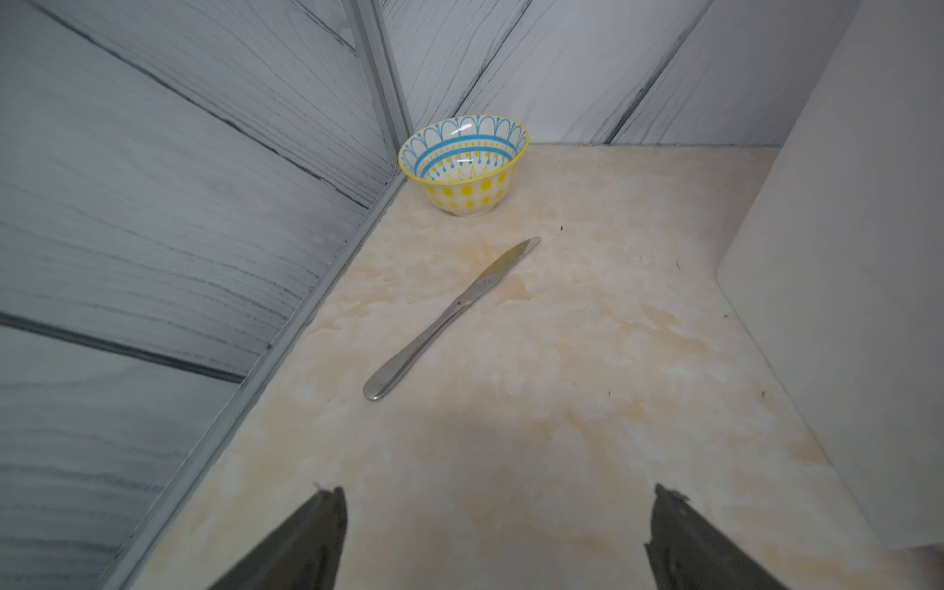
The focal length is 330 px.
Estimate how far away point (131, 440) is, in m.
0.216
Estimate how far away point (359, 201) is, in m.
0.402
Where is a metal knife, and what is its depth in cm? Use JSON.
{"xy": [388, 375], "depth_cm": 22.2}
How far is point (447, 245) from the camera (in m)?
0.304
